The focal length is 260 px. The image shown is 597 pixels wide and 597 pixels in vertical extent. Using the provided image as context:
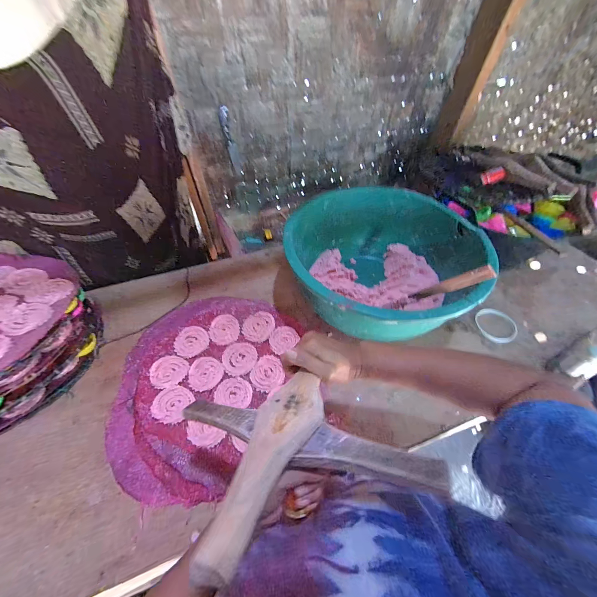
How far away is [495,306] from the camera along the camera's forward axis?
72.0cm

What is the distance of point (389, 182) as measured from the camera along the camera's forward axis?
1.048m

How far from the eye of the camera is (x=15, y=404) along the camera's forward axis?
50.0 centimetres

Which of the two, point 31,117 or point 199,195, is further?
point 199,195

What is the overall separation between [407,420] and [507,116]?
1131 mm

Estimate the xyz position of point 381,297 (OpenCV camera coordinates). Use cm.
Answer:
(20.4, -0.3, 64.8)

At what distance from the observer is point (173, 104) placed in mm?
557

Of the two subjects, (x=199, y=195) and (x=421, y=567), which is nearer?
(x=421, y=567)

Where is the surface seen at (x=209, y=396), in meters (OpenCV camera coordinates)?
(-0.183, 0.200, 0.541)

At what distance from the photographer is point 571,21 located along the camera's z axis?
2.464 feet

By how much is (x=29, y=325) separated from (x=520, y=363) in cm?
102.8

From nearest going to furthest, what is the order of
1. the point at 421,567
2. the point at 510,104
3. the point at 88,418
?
1. the point at 421,567
2. the point at 88,418
3. the point at 510,104

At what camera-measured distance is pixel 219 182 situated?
839 mm

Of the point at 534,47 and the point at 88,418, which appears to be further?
the point at 534,47

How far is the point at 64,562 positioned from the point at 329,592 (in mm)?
453

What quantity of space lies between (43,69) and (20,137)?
13.9cm

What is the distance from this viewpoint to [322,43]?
2.141ft

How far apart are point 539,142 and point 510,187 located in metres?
0.678

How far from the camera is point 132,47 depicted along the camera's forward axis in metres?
0.472

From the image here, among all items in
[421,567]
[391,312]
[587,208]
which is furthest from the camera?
[587,208]

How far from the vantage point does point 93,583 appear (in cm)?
38.4

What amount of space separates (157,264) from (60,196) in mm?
257

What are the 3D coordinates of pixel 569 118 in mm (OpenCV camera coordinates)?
(1070, -711, 1039)
